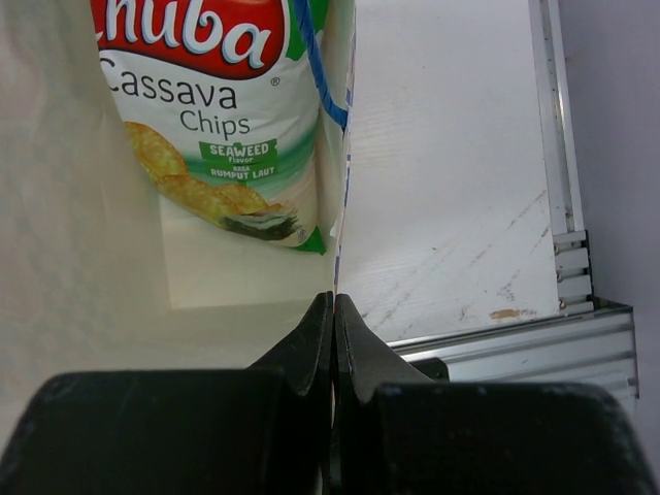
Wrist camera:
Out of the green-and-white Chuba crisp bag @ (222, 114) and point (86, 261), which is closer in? The green-and-white Chuba crisp bag @ (222, 114) is closer.
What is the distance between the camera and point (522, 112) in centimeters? 40.5 cm.
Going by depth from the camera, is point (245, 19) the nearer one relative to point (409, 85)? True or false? True
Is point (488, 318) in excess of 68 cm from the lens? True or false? False
